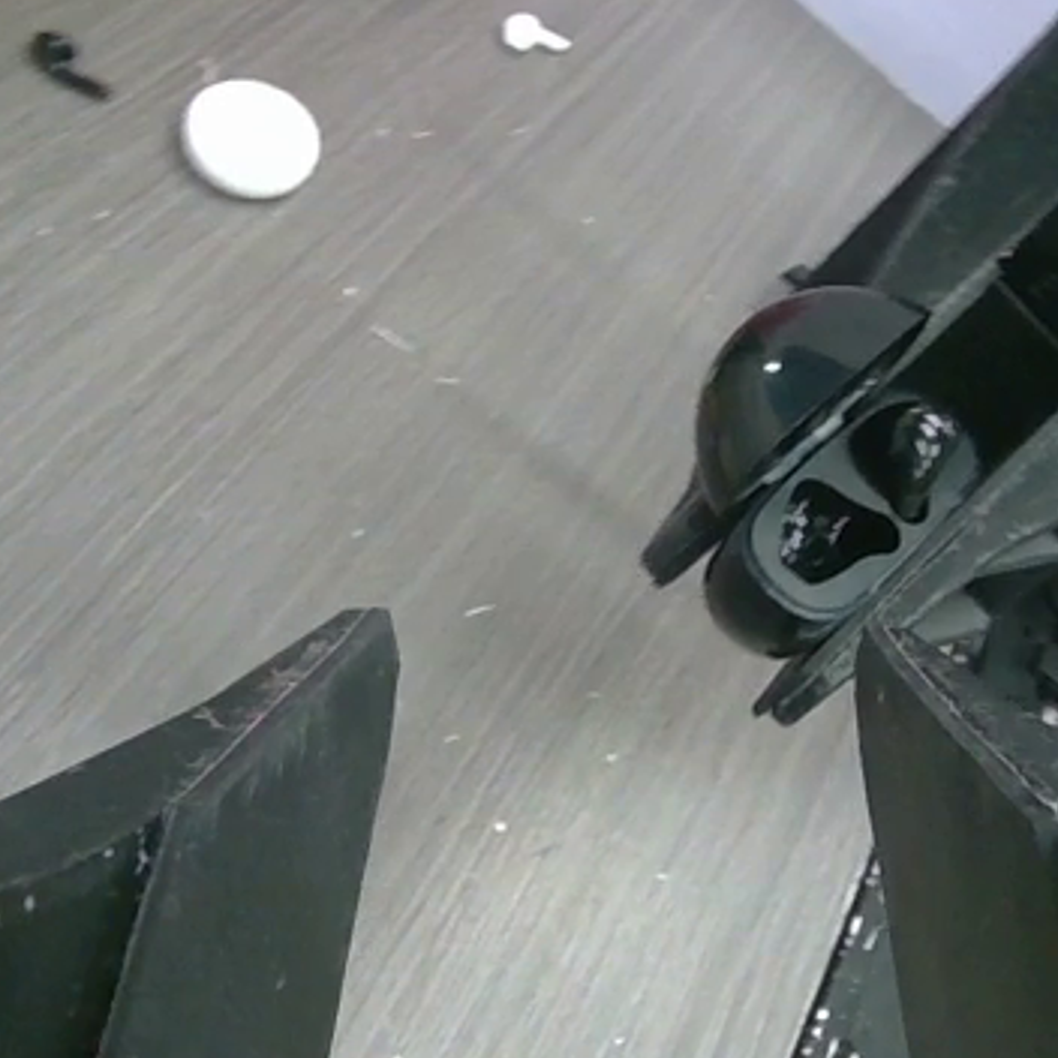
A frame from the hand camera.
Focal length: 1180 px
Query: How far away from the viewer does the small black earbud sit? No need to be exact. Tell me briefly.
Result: Roughly 0.44 m.
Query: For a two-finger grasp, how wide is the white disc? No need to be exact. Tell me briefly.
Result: 0.05 m, roughly.
